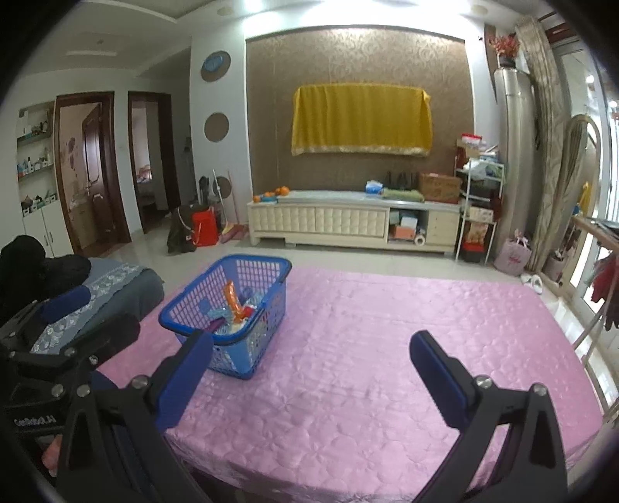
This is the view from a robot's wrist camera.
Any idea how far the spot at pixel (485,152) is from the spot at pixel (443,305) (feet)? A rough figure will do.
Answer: The spot at pixel (485,152) and the spot at pixel (443,305) sit about 5 ft from each other.
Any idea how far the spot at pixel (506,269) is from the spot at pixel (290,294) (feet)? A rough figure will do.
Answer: The spot at pixel (506,269) and the spot at pixel (290,294) sit about 6 ft from each other.
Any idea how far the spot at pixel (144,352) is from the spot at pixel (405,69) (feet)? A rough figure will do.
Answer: The spot at pixel (144,352) and the spot at pixel (405,69) sit about 7 ft from each other.
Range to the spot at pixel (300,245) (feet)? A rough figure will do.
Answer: Along the camera's viewing axis, the spot at pixel (300,245) is 6 ft out.
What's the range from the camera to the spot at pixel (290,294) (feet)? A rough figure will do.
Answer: The range from the camera to the spot at pixel (290,294) is 2 ft.
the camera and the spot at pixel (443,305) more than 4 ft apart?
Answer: no
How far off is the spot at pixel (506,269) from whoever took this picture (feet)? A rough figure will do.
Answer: The distance between the lens and the spot at pixel (506,269) is 4 ft.
